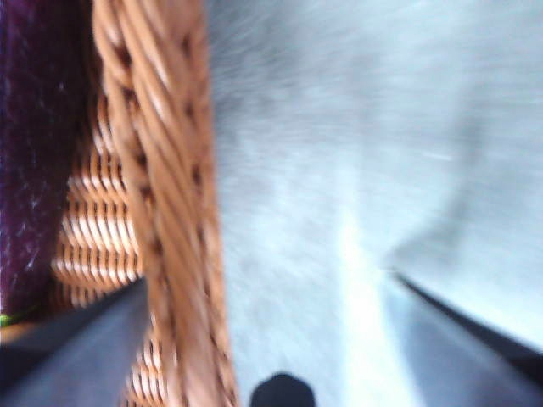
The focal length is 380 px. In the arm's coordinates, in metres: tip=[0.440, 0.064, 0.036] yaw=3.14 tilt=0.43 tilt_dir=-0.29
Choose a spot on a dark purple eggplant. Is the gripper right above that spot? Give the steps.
Dark purple eggplant: at (42, 78)
Where the gripper would land: (295, 258)
Offset right in the image ≈ -0.084 m
Offset up in the image ≈ 0.066 m
Image right, in the arm's axes = (cos(yaw), sin(yaw)) = (cos(3.14), sin(3.14)) = (-1.000, 0.002)
Image up, in the arm's axes = (-sin(yaw), cos(yaw)) = (-0.002, -1.000)
Move = offset right × image right + offset up × image up = -0.084 × (-1.000, 0.002) + 0.066 × (-0.002, -1.000) = (0.084, -0.066) m
New position = tip + move = (0.440, 0.064) + (0.084, -0.066) = (0.524, -0.002) m
Length of the move = √(0.084² + (-0.066)²) = 0.107 m
Lined up (within 0.02 m)? 0.107 ≥ 0.02, so no
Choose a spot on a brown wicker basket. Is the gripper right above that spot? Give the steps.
Brown wicker basket: at (140, 216)
Where the gripper would land: (295, 258)
Offset right in the image ≈ -0.031 m
Offset up in the image ≈ 0.026 m
Image right, in the arm's axes = (cos(yaw), sin(yaw)) = (cos(3.14), sin(3.14)) = (-1.000, 0.002)
Image up, in the arm's axes = (-sin(yaw), cos(yaw)) = (-0.002, -1.000)
Move = offset right × image right + offset up × image up = -0.031 × (-1.000, 0.002) + 0.026 × (-0.002, -1.000) = (0.031, -0.026) m
New position = tip + move = (0.440, 0.064) + (0.031, -0.026) = (0.471, 0.038) m
Length of the move = √(0.031² + (-0.026)²) = 0.040 m
Lined up (within 0.02 m)? 0.040 ≥ 0.02, so no
